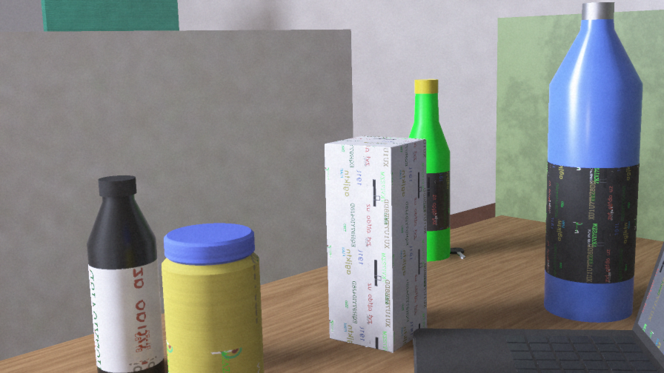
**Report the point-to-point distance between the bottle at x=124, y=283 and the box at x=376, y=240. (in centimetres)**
22.1 centimetres

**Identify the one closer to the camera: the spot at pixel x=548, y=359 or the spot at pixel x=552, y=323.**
the spot at pixel x=548, y=359

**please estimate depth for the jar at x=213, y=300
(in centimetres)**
50.5 centimetres

